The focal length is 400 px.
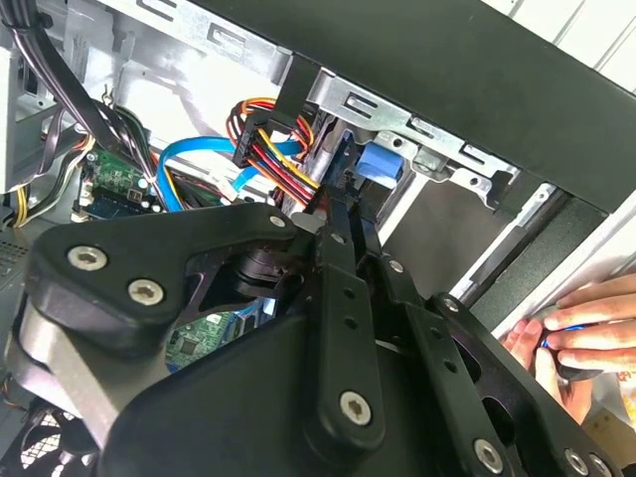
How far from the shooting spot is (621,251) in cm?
36.5

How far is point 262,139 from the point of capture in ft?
0.51

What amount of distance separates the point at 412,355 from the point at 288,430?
0.04 m

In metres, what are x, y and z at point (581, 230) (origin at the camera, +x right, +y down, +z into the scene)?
(0.102, -0.003, 0.150)

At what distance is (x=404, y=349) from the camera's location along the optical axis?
3.66 inches

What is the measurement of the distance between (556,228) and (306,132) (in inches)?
4.93

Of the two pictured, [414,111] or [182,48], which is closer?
[414,111]

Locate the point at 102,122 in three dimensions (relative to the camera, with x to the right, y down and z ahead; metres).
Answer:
(-0.103, -0.055, 0.189)

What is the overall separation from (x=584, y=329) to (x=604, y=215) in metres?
0.27

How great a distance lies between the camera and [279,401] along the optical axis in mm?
66

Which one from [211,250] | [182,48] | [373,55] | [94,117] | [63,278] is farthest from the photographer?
[182,48]

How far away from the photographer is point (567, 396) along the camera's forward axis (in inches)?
15.69

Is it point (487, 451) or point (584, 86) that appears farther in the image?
point (584, 86)

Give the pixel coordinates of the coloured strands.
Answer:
(282, 158)

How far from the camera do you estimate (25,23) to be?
0.15m

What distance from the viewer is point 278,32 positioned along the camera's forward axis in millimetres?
119

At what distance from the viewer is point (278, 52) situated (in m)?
0.12

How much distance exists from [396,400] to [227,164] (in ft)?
0.91
